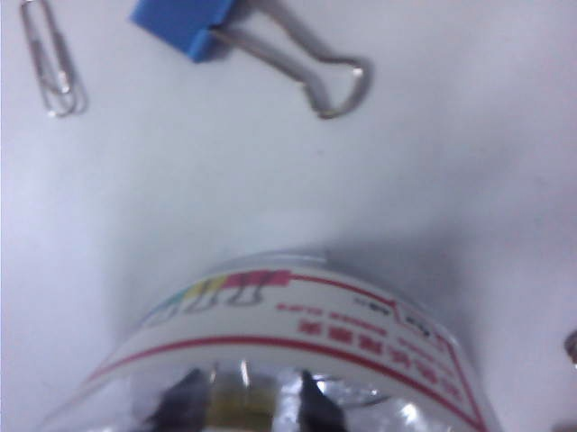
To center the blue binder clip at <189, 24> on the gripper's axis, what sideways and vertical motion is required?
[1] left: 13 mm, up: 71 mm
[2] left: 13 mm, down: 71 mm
1

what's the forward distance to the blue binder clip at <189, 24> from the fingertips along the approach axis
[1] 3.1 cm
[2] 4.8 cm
1

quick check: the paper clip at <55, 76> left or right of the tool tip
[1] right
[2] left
2

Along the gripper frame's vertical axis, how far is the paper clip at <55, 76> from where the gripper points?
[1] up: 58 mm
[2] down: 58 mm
1

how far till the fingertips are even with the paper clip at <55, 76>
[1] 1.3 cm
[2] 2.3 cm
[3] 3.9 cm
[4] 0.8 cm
3

